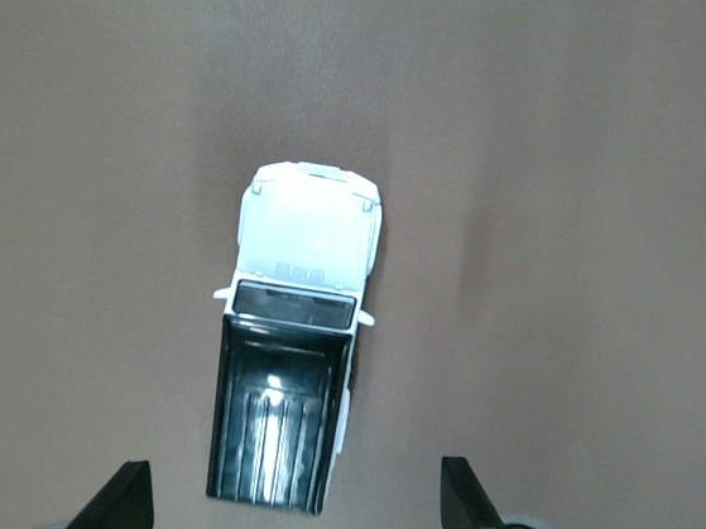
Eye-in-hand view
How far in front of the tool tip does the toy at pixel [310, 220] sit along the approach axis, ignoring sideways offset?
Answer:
Looks like 1.6 centimeters.
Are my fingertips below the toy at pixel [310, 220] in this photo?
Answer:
Yes.
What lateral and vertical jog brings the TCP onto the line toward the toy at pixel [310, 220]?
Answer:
About 0.3 centimeters right and 8.4 centimeters up.
